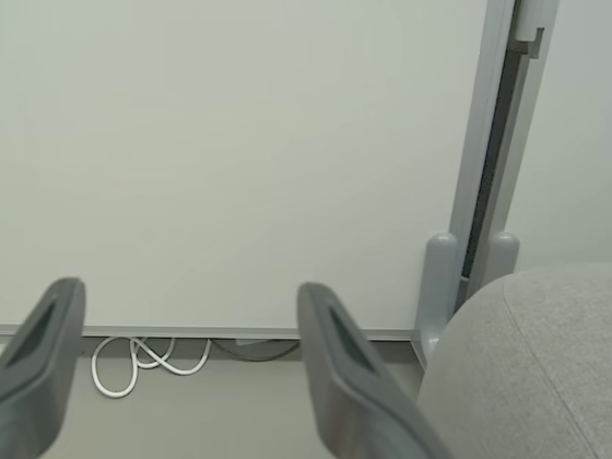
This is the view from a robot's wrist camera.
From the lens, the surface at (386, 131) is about 0.721 m away.
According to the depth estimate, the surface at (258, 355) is 0.891 m from the camera.
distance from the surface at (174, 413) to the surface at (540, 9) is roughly 0.700 m
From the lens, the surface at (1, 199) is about 0.710 m away.
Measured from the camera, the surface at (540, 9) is 0.679 m away.
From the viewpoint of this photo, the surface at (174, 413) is 0.760 m away.
